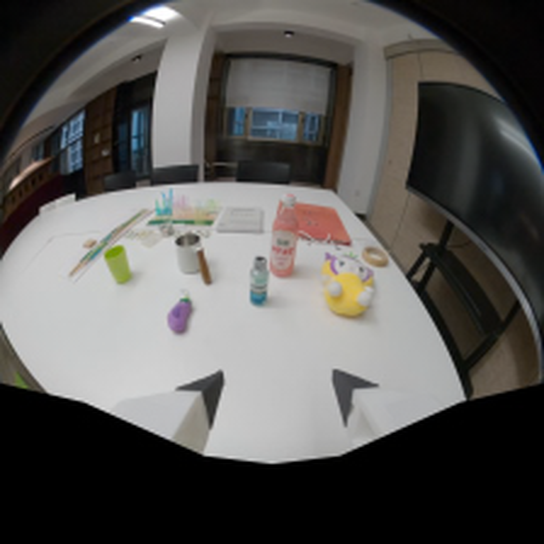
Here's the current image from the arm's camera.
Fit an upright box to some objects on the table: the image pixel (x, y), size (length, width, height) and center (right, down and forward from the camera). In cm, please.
- purple eggplant toy: [180, 312]; [8.5, 3.8, 3.2]; [-19.6, 9.1, 42.1] cm
- small blue bottle: [258, 273]; [3.5, 2.5, 11.6]; [-2.7, 2.7, 45.8] cm

